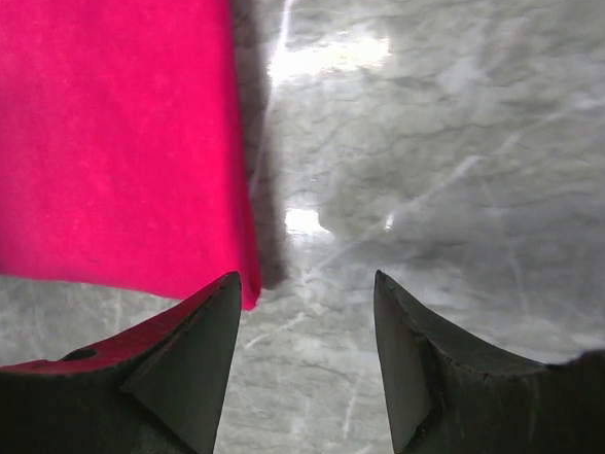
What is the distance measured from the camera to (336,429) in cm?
21.3

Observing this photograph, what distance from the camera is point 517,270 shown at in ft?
0.489

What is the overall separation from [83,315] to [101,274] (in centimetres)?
7.3

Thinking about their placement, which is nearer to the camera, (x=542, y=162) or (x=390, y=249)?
(x=542, y=162)

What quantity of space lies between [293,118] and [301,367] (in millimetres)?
124

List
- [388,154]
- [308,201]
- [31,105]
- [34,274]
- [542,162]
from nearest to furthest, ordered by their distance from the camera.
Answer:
[542,162] → [388,154] → [308,201] → [31,105] → [34,274]

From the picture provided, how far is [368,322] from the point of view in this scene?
18.3 cm

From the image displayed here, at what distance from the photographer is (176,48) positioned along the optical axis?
0.527 feet

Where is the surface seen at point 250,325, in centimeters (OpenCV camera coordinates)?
(-2.7, 5.2, 21.4)

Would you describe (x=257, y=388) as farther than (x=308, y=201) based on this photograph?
Yes

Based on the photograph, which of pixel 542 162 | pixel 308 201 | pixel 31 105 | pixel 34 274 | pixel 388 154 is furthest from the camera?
pixel 34 274

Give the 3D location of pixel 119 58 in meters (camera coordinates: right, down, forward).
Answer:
(-0.077, -0.071, 0.173)

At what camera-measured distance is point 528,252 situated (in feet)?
0.477

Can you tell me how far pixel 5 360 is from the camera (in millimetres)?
338

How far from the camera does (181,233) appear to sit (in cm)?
18.9

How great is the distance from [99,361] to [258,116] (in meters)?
0.126

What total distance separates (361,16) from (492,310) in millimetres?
122

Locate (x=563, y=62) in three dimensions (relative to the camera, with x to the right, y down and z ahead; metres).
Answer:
(0.082, -0.052, 0.123)

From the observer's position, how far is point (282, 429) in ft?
0.755

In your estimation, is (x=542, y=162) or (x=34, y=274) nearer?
(x=542, y=162)

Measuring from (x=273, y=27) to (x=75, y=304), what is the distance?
221mm

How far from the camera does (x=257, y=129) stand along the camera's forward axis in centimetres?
17.5

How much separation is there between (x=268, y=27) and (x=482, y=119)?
3.50 inches
